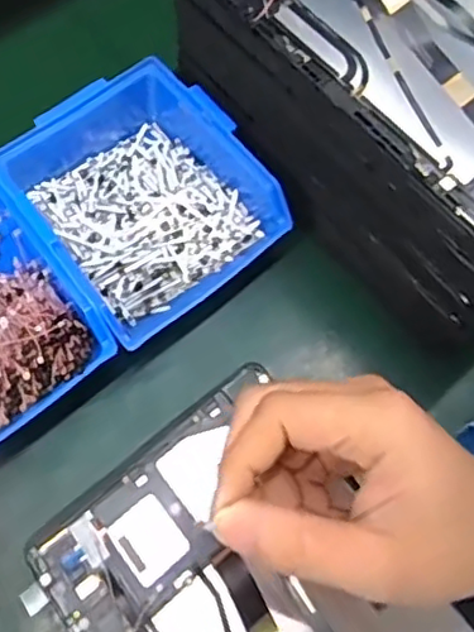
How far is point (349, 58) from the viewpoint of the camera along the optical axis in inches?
13.69

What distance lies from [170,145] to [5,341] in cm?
16.4

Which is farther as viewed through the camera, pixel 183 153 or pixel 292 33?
pixel 183 153

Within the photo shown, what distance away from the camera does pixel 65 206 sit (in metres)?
0.434

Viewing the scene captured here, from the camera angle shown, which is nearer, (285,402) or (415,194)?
(285,402)

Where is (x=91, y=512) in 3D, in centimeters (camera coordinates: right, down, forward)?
(-7.4, 9.5, 37.5)

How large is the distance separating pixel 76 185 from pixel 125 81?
0.075m

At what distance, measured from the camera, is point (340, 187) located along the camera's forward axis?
386 mm

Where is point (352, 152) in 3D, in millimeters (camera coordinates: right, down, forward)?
(57, -84, 352)

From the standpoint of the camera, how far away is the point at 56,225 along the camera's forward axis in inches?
16.81

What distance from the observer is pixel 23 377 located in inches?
14.79

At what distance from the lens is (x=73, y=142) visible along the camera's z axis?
453 millimetres

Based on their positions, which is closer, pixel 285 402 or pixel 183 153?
pixel 285 402

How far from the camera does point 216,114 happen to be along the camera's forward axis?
0.405 metres

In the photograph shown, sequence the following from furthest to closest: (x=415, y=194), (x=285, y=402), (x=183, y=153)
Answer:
(x=183, y=153) → (x=415, y=194) → (x=285, y=402)

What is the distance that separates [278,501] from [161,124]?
0.912ft

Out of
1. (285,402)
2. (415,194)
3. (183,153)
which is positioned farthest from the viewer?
(183,153)

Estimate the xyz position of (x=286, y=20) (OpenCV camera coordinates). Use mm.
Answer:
(25, -154, 352)

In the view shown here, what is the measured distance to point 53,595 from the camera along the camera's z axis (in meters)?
0.362

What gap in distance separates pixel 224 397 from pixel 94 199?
14.8 cm

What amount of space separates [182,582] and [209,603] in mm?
16

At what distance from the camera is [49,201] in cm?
43.5

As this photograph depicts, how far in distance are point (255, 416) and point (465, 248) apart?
0.415ft
